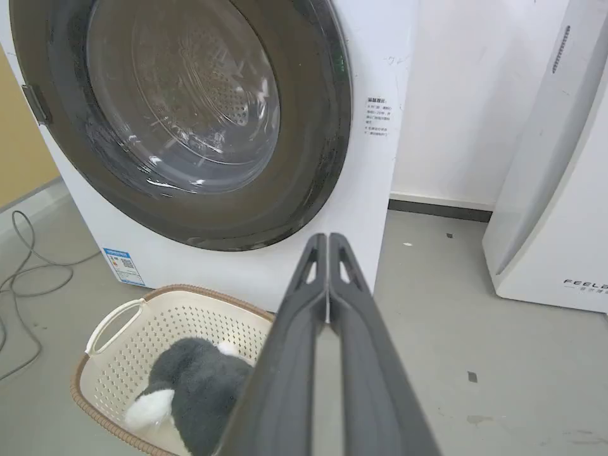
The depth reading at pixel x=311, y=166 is 41.4 cm.
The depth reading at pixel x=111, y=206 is 61.7 cm.
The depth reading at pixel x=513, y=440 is 49.4 cm.
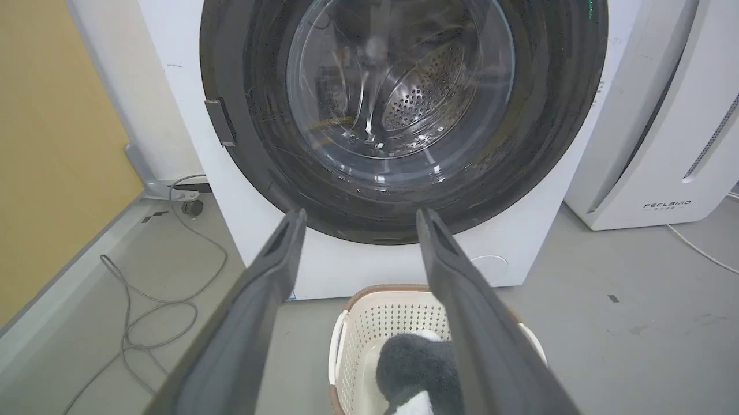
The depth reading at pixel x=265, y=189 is 42.6 cm.
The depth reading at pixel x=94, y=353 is 60.6 cm.
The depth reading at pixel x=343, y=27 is 36.5 cm.
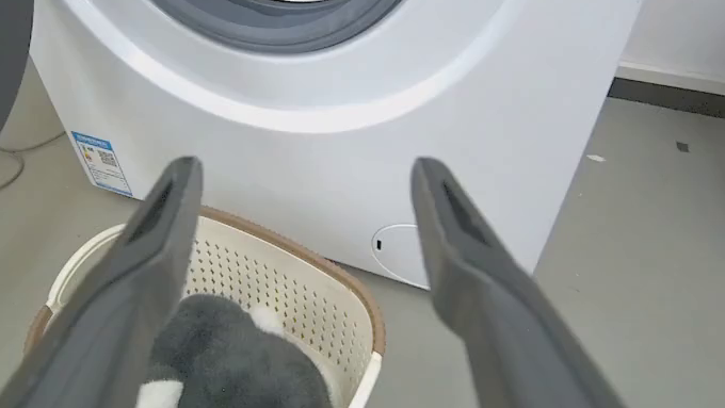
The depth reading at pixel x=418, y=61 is 43.8 cm.
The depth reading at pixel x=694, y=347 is 65.1 cm.
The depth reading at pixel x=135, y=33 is 51.7 cm.
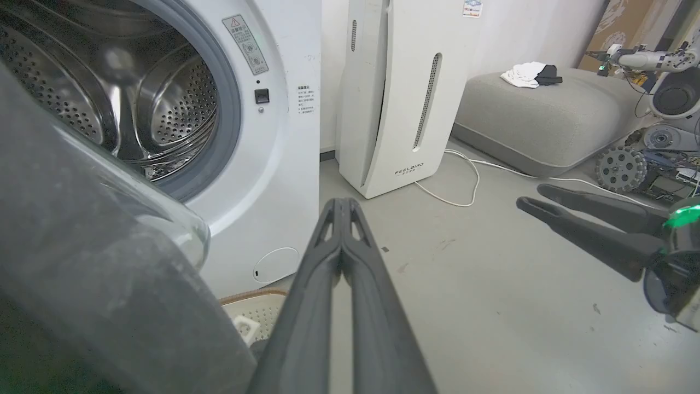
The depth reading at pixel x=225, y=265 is 54.8 cm.
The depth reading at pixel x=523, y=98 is 107.3 cm.
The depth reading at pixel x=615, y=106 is 102.2 cm.
